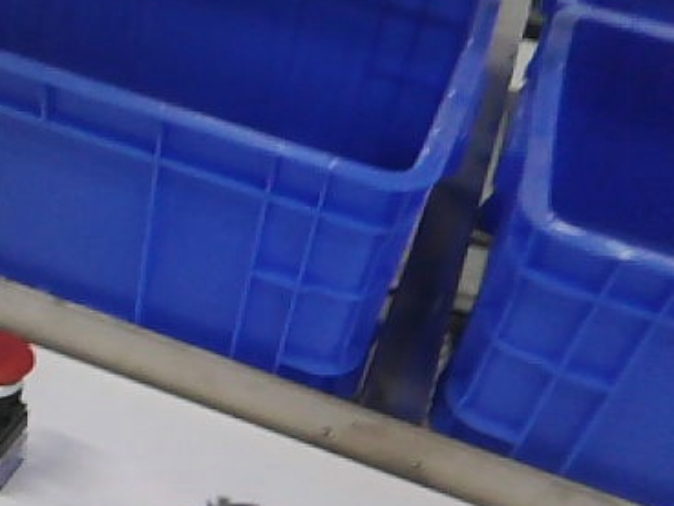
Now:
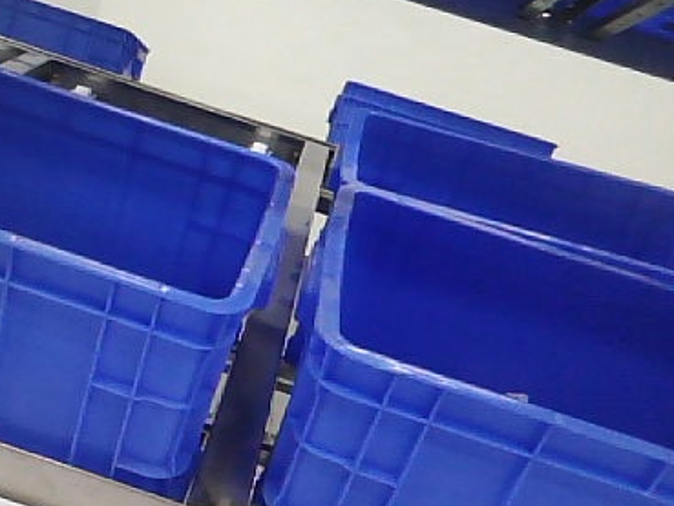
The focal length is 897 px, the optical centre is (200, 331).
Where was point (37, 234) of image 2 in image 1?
[200, 90]
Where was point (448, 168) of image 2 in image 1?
out of view
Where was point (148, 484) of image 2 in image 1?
[316, 381]
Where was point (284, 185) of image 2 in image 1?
[485, 16]
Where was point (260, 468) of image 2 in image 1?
[442, 363]
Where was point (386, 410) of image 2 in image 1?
[604, 303]
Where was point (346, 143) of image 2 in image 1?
out of view
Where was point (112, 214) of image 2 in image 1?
[281, 63]
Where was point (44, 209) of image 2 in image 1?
[207, 61]
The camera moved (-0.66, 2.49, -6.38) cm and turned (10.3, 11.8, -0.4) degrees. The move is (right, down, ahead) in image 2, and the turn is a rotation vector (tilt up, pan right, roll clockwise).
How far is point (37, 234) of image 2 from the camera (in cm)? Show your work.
Match in image 1: (200, 90)
Lens distortion: small
Without the rotation = (200, 90) rotated by (-10.3, -11.8, 0.4) degrees = (16, 253)
Shift in x = 16 - 37 = -21 px
Pixels from centre = 16 - 200 = -184 px
Depth = (focal length * move right - pixels from centre * move ahead) / shift = (897 * (-0.66) - (-184) * (-6.38)) / (-21) = (-592.02 - 1173.92) / (-21) = -1765.94 / (-21) = 84.1 cm
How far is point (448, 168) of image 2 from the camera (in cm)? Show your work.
Match in image 1: out of view, so can't triangulate
Depth by eye: about 108.2 cm
